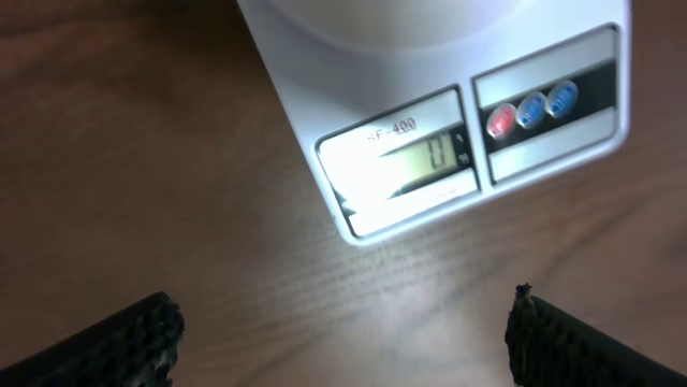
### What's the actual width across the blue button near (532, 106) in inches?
0.6

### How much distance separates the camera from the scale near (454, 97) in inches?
6.1

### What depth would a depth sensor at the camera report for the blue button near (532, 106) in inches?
6.3

